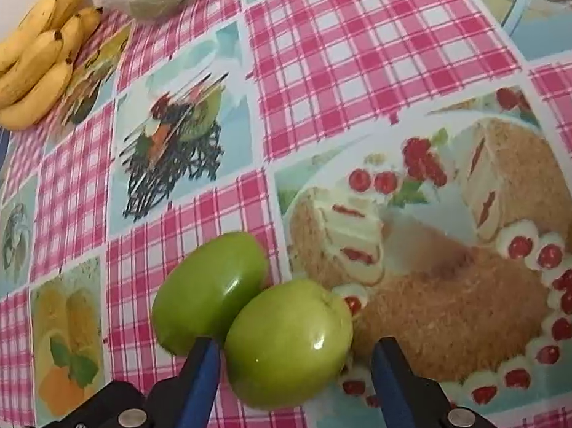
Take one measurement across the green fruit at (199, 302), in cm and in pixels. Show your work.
Physical size ≈ 5.6 cm
Opposite edges: (166, 349), (249, 234)
Size in the image = √((249 - 166)² + (349 - 234)²) = 142 px
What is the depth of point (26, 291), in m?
0.27
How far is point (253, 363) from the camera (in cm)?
10.8
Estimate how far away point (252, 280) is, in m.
0.14
